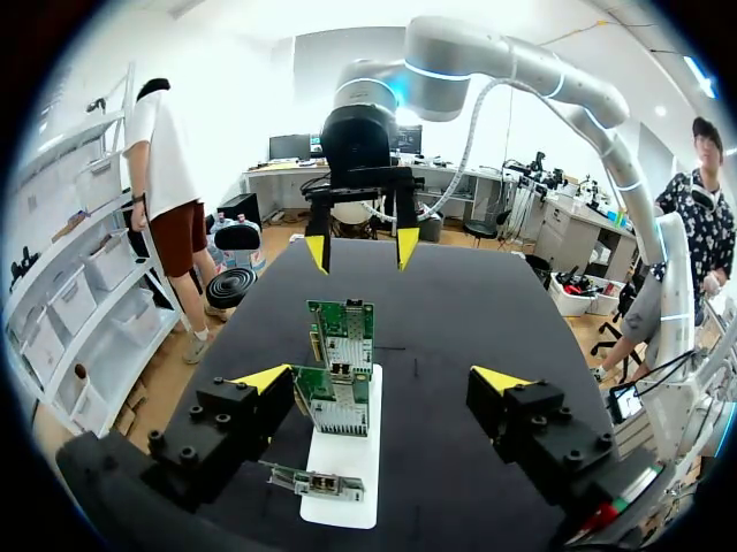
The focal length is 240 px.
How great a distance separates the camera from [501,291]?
1.620 ft

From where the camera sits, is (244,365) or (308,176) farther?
(308,176)

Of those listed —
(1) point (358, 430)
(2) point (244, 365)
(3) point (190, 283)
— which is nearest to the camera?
(1) point (358, 430)

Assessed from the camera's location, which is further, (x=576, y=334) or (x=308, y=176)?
(x=308, y=176)

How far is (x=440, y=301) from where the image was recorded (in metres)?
0.463

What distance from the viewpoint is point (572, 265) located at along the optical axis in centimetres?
154.5

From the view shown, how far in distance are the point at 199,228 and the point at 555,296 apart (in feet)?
7.971

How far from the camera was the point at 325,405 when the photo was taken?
192 millimetres

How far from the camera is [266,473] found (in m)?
0.190

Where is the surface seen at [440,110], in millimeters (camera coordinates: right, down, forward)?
(89, -249, 282)

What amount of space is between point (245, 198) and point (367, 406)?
2568 millimetres

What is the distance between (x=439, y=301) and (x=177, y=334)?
176.1 centimetres

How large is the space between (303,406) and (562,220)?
2.035m

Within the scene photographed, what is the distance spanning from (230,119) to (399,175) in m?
2.786

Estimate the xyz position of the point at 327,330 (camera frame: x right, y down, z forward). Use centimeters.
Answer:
(-5.3, 5.0, 24.0)

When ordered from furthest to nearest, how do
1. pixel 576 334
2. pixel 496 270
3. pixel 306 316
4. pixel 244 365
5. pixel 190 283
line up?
pixel 576 334
pixel 190 283
pixel 496 270
pixel 306 316
pixel 244 365

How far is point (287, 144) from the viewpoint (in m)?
2.595

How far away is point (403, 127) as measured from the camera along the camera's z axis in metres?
2.229

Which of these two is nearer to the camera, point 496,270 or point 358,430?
point 358,430

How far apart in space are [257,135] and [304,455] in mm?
3257

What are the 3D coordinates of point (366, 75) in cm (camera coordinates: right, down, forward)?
(-1.9, -30.7, 26.3)

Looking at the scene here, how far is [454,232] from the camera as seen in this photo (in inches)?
107.07

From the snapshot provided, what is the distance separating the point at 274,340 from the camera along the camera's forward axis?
0.365 metres
